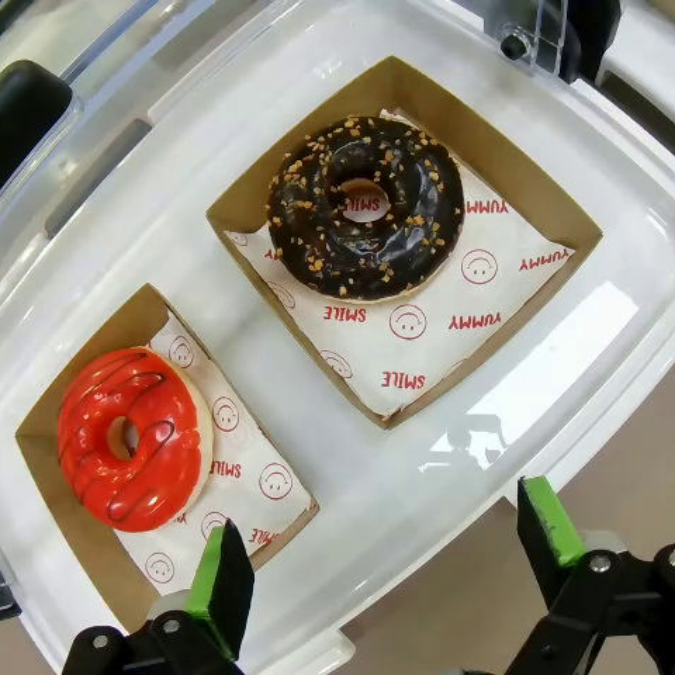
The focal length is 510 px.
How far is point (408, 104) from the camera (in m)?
0.24
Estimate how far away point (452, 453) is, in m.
0.23
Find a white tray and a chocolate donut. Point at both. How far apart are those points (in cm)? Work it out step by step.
White tray: at (560, 387), depth ≈ 21.8 cm
Chocolate donut: at (348, 259), depth ≈ 21.9 cm
Offset across the image ≈ 11.4 cm
Depth offset = 21.9 − 21.8 = 0.1 cm
Total distance = √(offset across the image² + depth offset²) = √(11.4² + 0.1²) = 11.4 cm
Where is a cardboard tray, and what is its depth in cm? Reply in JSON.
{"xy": [391, 85], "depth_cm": 23.4}
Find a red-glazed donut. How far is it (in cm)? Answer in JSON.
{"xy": [135, 492], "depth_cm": 22.9}
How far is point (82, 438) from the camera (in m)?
0.23
